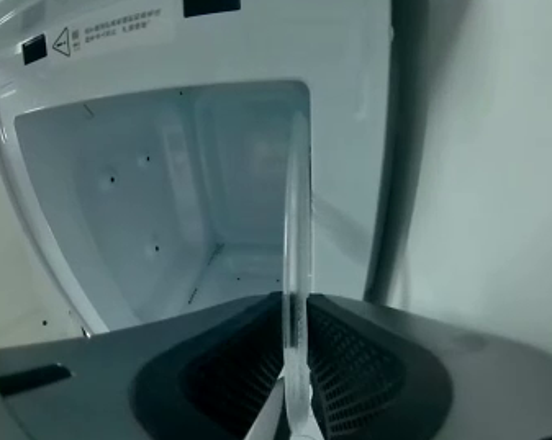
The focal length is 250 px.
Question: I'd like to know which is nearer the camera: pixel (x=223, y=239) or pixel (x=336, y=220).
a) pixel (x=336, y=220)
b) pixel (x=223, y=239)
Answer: a) pixel (x=336, y=220)

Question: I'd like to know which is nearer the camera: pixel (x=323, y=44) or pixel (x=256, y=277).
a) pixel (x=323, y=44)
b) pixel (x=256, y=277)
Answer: a) pixel (x=323, y=44)

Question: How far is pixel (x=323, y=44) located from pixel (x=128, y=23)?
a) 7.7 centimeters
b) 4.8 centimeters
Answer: a) 7.7 centimeters

